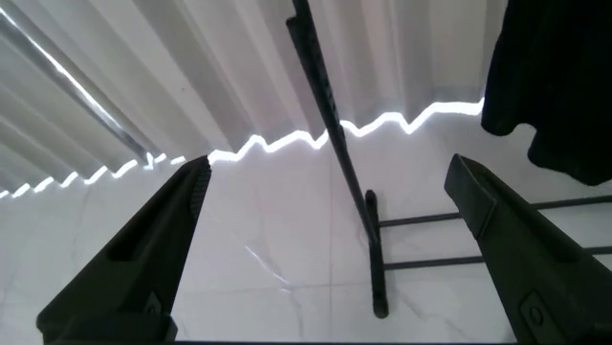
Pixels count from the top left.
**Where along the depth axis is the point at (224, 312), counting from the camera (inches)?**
40.7in

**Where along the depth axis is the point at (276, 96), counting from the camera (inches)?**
47.1in

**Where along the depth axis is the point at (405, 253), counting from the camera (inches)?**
38.2in

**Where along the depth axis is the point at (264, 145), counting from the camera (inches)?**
53.2in

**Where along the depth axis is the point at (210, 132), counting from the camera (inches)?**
52.0in

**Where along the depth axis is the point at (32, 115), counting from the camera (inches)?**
50.2in

